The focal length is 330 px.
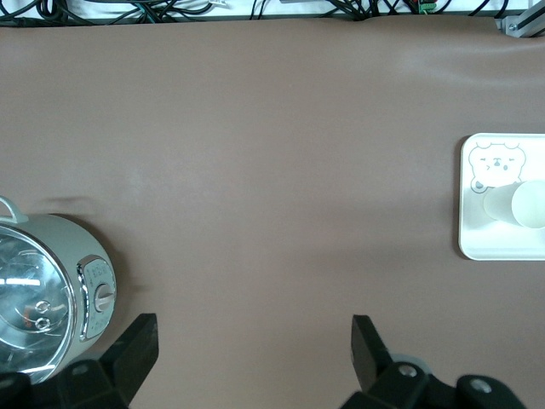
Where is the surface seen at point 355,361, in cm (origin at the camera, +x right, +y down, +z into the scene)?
(3.5, 6.6, 14.1)

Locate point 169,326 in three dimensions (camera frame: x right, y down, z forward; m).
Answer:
(-0.185, 0.207, 0.574)

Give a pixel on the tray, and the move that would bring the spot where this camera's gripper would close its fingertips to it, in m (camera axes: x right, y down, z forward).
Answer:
(511, 243), offset (0.428, 0.000, 0.414)

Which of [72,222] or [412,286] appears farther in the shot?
[412,286]

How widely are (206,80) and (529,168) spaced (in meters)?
0.586

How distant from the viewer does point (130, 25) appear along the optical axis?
1.833 feet

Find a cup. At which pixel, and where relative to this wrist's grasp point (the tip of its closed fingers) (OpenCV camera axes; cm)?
(519,205), offset (38.3, -6.6, 33.3)

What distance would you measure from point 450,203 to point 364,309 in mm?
240

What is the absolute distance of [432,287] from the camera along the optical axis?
22.90 inches

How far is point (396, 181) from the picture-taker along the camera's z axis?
1.889ft

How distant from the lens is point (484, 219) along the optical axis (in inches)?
22.72

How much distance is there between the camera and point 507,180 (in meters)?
0.578

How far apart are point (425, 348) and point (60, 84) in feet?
2.570

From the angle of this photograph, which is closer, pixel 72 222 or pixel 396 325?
pixel 72 222

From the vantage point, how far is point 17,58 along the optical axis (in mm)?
556

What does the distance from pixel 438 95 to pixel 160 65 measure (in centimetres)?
48.4

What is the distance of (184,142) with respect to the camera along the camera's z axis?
1.857ft

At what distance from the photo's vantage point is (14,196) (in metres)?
0.562
